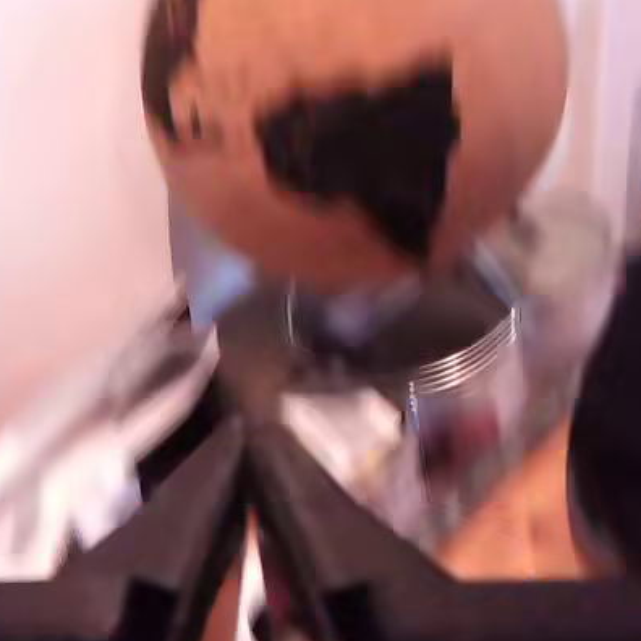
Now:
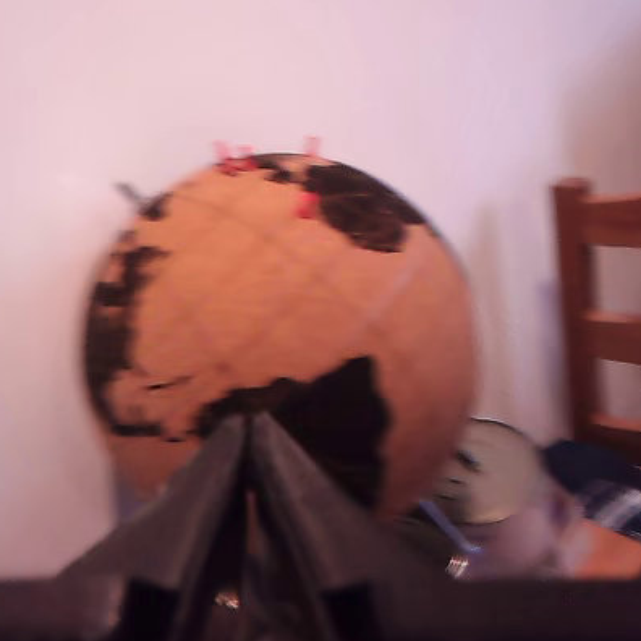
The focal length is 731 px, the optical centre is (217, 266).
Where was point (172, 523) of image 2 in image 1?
on the gripper
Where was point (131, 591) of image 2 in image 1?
on the gripper
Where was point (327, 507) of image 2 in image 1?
on the gripper
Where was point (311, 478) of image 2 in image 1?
on the gripper
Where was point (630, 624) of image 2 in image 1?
on the gripper
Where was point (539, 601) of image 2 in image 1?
on the gripper
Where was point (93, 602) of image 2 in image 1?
on the gripper
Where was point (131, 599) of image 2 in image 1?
on the gripper
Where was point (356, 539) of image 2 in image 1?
on the gripper
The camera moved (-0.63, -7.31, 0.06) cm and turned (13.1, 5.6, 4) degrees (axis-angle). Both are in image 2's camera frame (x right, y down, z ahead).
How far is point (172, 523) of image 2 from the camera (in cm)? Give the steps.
In image 1: it moves with the camera, so can't triangulate
Estimated depth: about 9.1 cm
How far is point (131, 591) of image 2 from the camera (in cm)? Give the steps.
In image 1: it moves with the camera, so can't triangulate
Estimated depth: about 6.2 cm
